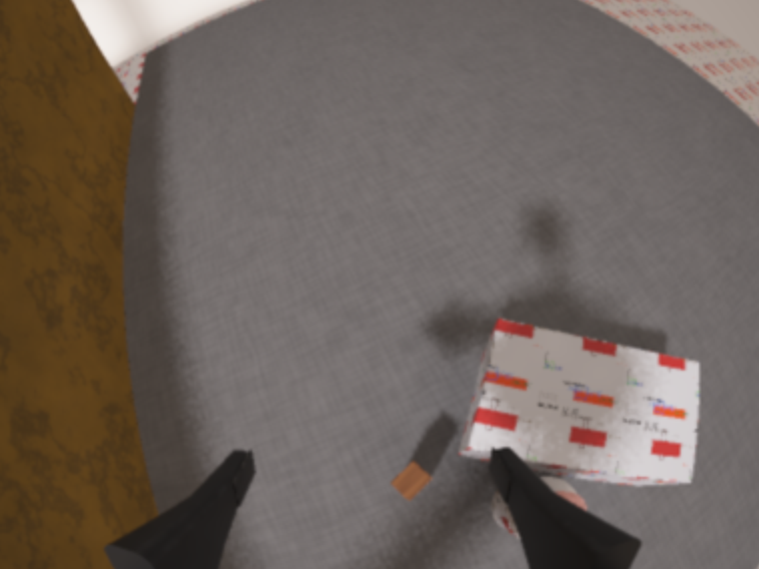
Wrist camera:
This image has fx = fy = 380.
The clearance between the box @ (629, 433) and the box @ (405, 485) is 2.9 cm.
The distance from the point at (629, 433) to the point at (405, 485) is 15.6 cm.
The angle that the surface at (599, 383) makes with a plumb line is 90°.
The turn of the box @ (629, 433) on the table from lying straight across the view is 18°.
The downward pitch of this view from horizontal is 61°.
